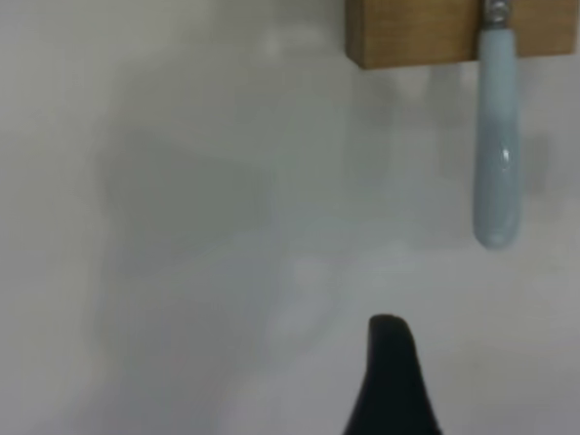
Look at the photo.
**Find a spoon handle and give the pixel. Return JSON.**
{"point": [496, 177]}

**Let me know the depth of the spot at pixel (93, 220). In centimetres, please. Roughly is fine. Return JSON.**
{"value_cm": 21}

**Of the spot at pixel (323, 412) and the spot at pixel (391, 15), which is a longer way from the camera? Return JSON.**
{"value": "spot at pixel (323, 412)"}

